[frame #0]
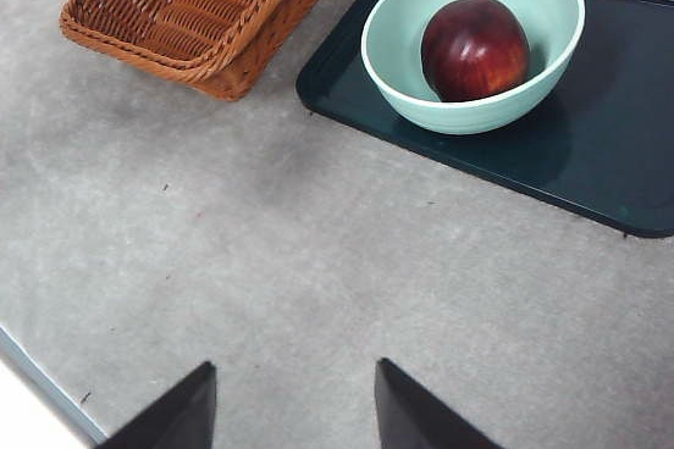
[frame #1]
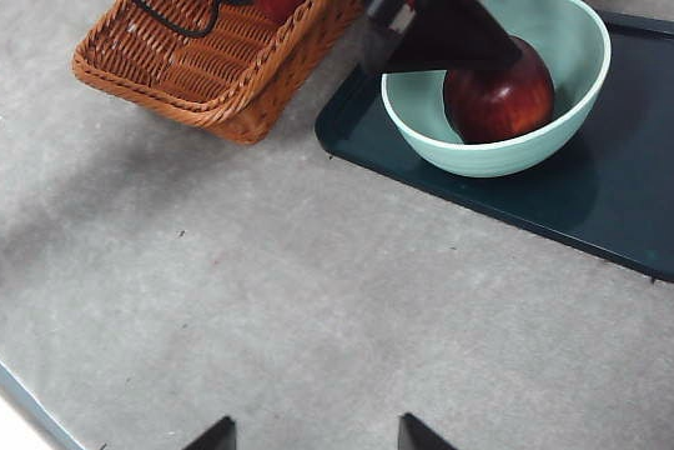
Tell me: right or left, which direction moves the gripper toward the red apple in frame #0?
right

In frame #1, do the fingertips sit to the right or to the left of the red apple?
left

